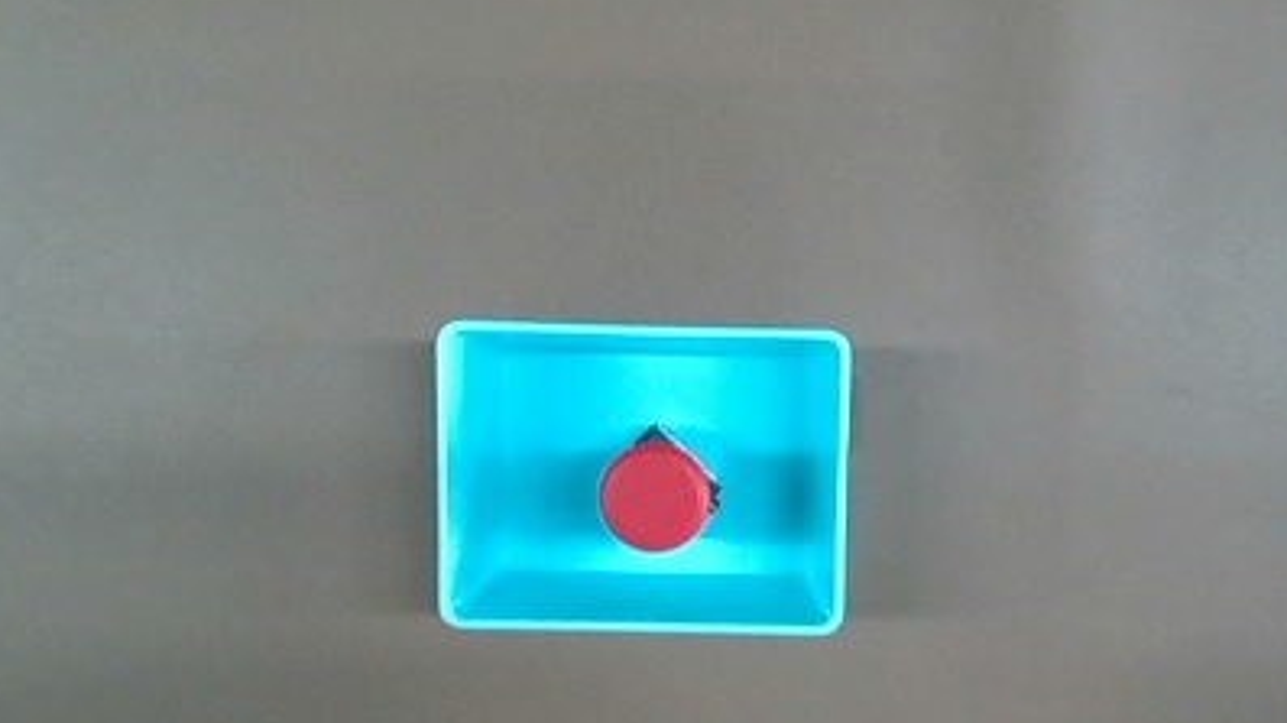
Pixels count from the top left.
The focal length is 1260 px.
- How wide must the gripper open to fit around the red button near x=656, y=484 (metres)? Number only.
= 0.038
